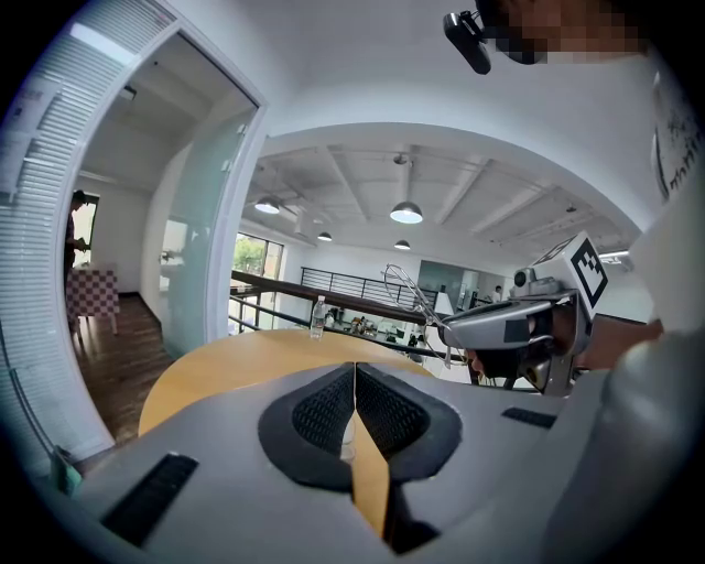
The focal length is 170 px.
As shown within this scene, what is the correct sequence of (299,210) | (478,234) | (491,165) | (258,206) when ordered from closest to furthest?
(491,165) → (258,206) → (299,210) → (478,234)

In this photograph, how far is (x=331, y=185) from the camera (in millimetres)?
3900

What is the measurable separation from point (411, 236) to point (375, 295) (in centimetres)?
258.9

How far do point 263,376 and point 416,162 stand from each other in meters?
3.97

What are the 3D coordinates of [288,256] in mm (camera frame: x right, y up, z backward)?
(-2394, 916, -5793)

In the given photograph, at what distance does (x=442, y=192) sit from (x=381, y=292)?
3.91m

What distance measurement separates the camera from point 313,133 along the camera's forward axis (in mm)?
980

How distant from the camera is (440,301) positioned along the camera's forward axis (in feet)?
17.59

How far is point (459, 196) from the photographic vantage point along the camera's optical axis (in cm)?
341.7

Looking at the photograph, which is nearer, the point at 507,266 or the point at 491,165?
the point at 491,165

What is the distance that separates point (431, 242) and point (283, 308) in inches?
233.08

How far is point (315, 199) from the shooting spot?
4690mm

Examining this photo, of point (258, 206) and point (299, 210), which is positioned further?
point (299, 210)

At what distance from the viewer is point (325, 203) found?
191.79 inches

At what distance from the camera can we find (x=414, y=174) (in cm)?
326.9

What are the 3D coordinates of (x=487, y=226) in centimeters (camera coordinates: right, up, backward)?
(420.7, 172.7, -426.1)

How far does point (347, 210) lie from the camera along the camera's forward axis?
514.4 cm

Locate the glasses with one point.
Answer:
[412,288]
